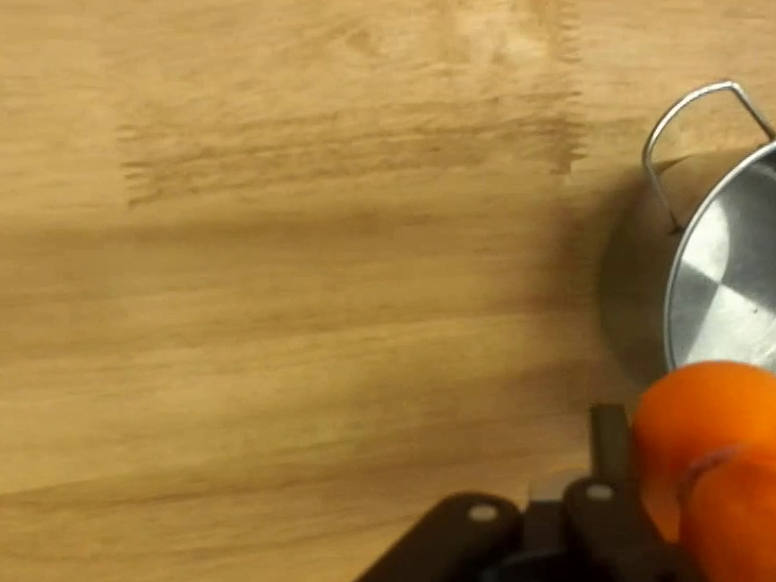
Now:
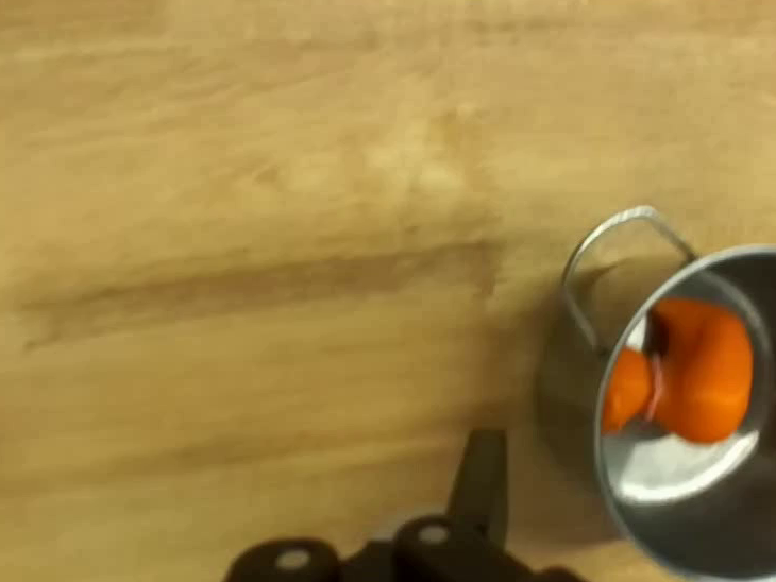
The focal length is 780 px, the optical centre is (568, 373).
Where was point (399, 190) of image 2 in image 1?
[484, 58]
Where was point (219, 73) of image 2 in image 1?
out of view
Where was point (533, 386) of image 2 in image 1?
[607, 265]
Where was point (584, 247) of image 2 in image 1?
[663, 124]
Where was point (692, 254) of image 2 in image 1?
[773, 133]
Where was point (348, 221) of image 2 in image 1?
[433, 90]
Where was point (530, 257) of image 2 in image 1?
[608, 134]
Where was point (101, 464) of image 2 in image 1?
[197, 323]
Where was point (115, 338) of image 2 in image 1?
[210, 199]
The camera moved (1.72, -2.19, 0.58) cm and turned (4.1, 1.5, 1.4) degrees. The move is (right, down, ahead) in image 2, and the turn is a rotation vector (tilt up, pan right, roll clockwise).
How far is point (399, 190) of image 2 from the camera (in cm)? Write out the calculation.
Match in image 1: (484, 58)
Lens distortion: small
Corrected for the turn = (484, 58) rotated by (-4.1, -1.5, -1.4) degrees = (459, 123)
Shift in y = 123 - 190 = -67 px
Pixels from centre = 123 - 373 = -250 px
Depth = (focal length * move down - pixels from centre * move ahead) / shift = (780 * (-2.19) - (-250) * 0.58) / (-67) = (-1708.2 - (-145)) / (-67) = -1563.2 / (-67) = 23.3 cm
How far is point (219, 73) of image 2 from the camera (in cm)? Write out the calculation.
Match in image 1: out of view, so can't triangulate
Estimated depth ≈ 21.8 cm
